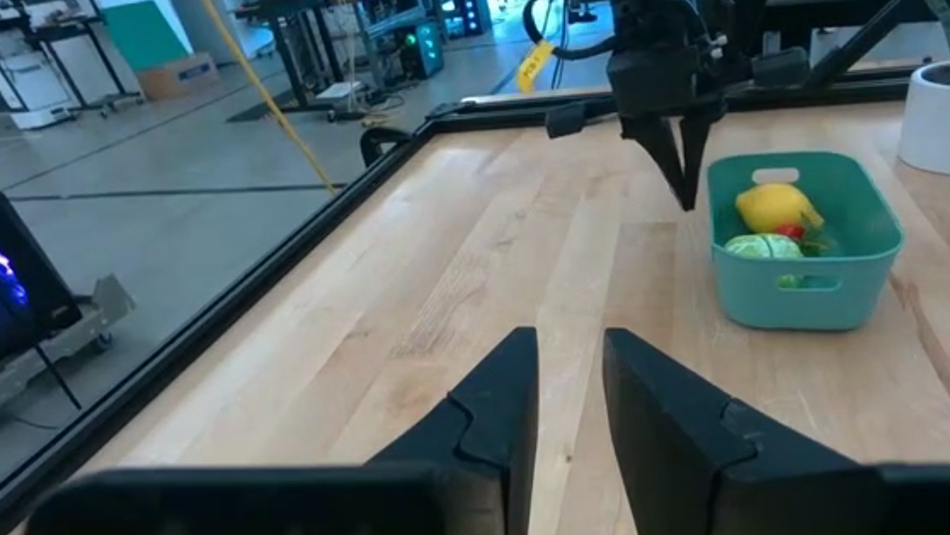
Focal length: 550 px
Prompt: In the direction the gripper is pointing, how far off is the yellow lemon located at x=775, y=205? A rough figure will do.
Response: Approx. 29 cm.

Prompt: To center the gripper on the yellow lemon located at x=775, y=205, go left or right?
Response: Right.

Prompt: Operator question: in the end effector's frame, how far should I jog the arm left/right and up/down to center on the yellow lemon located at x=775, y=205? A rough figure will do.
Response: 17 cm right, 4 cm down.

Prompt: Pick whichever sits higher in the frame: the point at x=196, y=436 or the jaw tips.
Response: The jaw tips.

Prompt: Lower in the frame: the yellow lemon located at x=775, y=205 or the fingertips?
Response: The fingertips.

